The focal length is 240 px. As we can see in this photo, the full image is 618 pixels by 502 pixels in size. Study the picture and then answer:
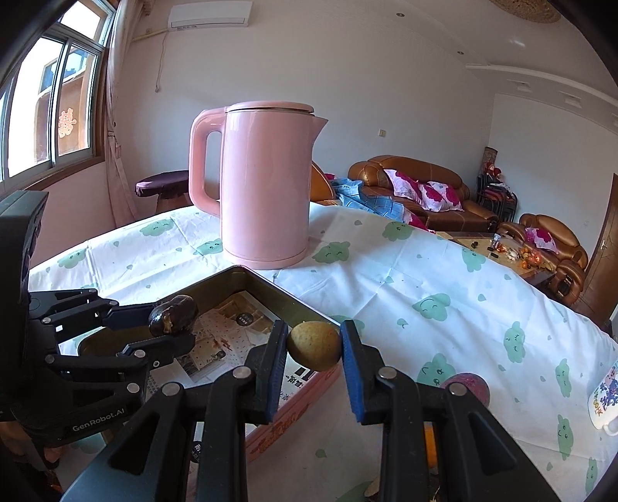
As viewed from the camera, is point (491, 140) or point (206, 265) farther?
point (491, 140)

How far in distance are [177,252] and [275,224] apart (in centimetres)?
17.6

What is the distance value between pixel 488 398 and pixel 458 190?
3.53 meters

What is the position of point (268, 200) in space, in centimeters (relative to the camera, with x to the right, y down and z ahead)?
(-5.6, -8.4, 29.4)

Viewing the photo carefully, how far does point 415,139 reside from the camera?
2604 millimetres

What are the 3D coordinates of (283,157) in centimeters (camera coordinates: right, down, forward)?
(-3.5, -13.4, 27.0)

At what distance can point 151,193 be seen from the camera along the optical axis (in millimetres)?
1473

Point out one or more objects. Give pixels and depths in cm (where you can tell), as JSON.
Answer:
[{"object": "purple round fruit", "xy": [469, 386]}, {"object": "yellow-brown round fruit", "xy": [315, 346], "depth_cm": 10.5}, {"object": "printed mug", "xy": [605, 398]}]

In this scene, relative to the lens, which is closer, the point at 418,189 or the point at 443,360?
the point at 443,360

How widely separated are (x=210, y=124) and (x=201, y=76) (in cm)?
218.9

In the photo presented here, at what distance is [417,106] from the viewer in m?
2.36

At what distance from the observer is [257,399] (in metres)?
0.07

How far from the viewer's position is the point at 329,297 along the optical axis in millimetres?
291

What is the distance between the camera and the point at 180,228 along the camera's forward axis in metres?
0.38

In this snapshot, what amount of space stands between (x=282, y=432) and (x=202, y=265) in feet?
0.85

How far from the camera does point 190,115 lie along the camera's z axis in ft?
5.50

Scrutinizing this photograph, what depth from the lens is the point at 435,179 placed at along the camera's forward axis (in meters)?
2.63

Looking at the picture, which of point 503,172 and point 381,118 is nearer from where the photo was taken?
point 381,118
